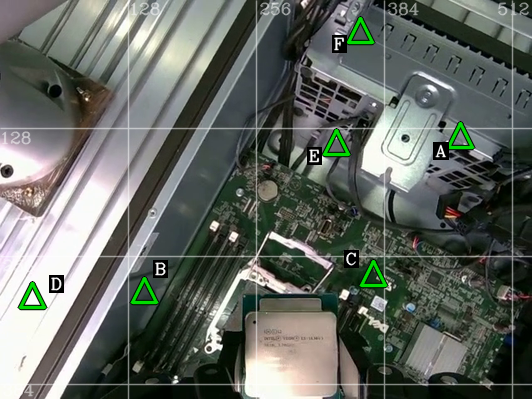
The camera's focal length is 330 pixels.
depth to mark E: 0.342 m
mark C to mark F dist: 0.213 m
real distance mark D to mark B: 0.186 m
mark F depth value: 0.252 m
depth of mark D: 0.351 m
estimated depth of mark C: 0.315 m
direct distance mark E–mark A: 0.123 m
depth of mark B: 0.255 m
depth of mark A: 0.244 m
